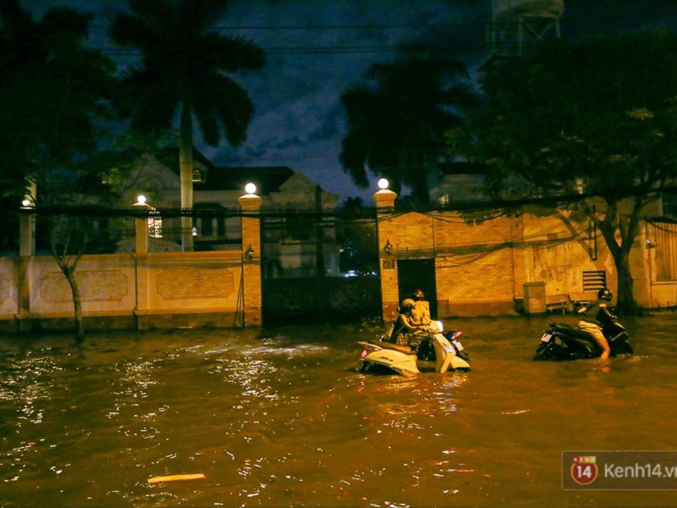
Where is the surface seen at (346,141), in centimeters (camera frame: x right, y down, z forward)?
(39, -534, 2841)

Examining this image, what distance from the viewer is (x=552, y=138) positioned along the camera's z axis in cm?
1630

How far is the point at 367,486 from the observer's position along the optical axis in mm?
4676

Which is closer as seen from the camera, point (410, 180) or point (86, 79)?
point (86, 79)

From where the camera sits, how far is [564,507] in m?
4.16

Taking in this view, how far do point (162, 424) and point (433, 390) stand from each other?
11.6 ft

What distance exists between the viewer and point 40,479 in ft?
16.6

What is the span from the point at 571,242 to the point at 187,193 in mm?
13392

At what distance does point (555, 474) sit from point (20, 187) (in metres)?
15.3

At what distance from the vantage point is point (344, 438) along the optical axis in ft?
19.9

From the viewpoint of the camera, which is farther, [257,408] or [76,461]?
[257,408]

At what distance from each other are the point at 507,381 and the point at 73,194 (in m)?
13.2

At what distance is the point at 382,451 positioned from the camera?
5565mm

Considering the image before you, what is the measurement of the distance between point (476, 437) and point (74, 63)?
572 inches

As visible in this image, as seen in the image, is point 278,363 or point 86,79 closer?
point 278,363

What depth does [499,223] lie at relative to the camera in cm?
1856

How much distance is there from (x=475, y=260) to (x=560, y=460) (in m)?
13.6

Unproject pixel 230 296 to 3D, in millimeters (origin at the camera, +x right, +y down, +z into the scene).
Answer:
(-3205, 1254, 17753)

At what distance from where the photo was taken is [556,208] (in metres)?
18.2

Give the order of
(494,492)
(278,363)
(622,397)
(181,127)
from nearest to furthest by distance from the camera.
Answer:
1. (494,492)
2. (622,397)
3. (278,363)
4. (181,127)

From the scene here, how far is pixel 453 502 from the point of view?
4305 mm

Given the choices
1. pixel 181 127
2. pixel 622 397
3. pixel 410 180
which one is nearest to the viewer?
pixel 622 397

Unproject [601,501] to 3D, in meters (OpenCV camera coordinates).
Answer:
(1.83, 1.73, 4.21)
